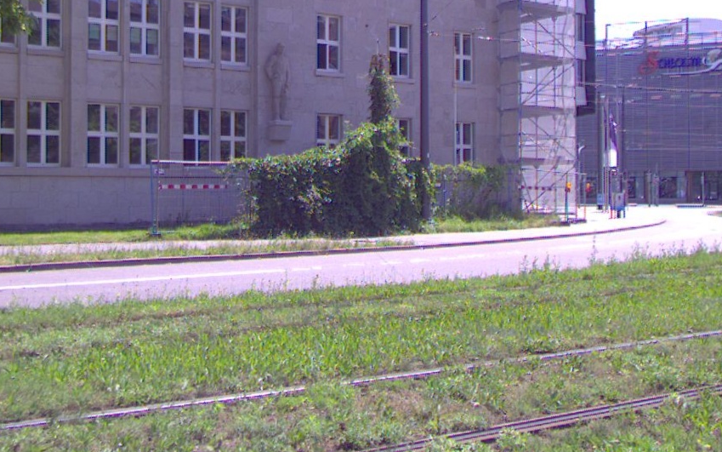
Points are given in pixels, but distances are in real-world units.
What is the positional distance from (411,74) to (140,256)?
19.7 m

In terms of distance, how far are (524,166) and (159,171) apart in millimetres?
14972

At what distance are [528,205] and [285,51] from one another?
1061 centimetres

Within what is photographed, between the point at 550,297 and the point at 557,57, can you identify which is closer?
the point at 550,297

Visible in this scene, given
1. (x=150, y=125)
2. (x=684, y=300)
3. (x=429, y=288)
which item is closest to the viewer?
(x=684, y=300)

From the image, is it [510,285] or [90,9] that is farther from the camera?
[90,9]

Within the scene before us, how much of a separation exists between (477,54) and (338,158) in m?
12.7

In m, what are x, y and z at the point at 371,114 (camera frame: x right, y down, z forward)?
(0.28, -3.27, 25.65)

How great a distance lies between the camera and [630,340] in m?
7.27

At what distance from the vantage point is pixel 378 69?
27.5 meters

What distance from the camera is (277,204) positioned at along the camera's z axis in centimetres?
2333

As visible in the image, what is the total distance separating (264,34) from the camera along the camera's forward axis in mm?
28873

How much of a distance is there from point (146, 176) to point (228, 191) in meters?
6.94

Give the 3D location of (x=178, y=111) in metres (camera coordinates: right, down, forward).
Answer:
(-6.10, -3.68, 27.23)

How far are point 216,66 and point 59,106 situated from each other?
569 centimetres

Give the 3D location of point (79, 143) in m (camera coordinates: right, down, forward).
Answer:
(-8.77, -2.45, 25.15)

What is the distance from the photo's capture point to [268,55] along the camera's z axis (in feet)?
94.4

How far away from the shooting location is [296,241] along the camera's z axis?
19.0m

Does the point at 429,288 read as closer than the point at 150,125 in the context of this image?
Yes

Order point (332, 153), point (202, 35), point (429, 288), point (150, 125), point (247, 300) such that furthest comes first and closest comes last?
1. point (202, 35)
2. point (150, 125)
3. point (332, 153)
4. point (429, 288)
5. point (247, 300)

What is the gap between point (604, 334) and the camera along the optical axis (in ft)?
24.1

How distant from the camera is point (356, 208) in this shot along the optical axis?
2455 cm

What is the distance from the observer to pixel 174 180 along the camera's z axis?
27.1m
